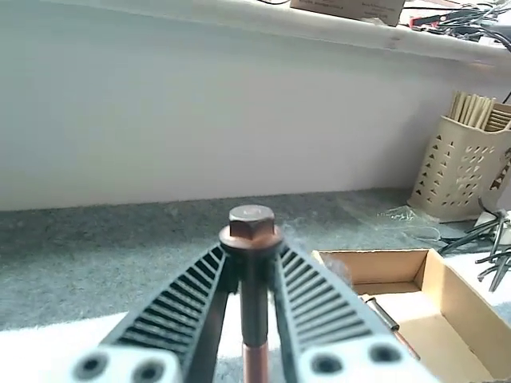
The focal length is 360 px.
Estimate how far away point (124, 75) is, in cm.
41.3
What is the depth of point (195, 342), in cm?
8.5
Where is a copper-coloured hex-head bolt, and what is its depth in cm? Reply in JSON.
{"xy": [251, 229], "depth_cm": 10.9}
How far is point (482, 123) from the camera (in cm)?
56.2
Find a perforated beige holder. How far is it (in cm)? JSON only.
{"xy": [465, 167], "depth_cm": 54.8}
